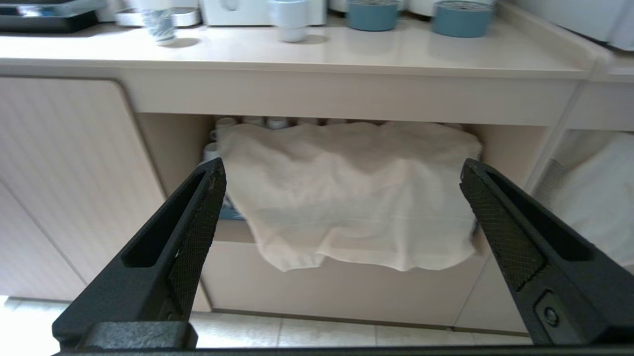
**Question:** I want the one farther from the camera, the spot at pixel column 449, row 299 or the spot at pixel column 257, row 28.
**Answer:** The spot at pixel column 449, row 299.

**Question:** does the spot at pixel column 499, row 318 sit further than 200 cm away from the lens
**Answer:** No.

**Question:** The spot at pixel column 150, row 100 — depth? (Unit: centimetres)
**Answer:** 63 cm.

**Question:** Estimate how far the spot at pixel column 118, row 110 lies from the spot at pixel column 499, row 318 in the physical scene. (Unit: centimetres)
**Answer:** 120 cm.

**Question:** What is the depth value of the spot at pixel column 118, row 110? (Unit: centimetres)
**Answer:** 63 cm.

**Question:** Need the farther of the spot at pixel column 381, row 95 and the spot at pixel column 297, row 176 from the camera.
**Answer:** The spot at pixel column 297, row 176.

**Question:** Straight-line distance, the spot at pixel column 297, row 176 to the spot at pixel column 257, row 28? (Unit: centimetres)
**Answer:** 37 cm.

**Question:** Find the real distance, not the image one, between the spot at pixel column 381, row 95 and the spot at pixel column 150, row 100. (Unit: centimetres)
**Answer:** 44 cm.

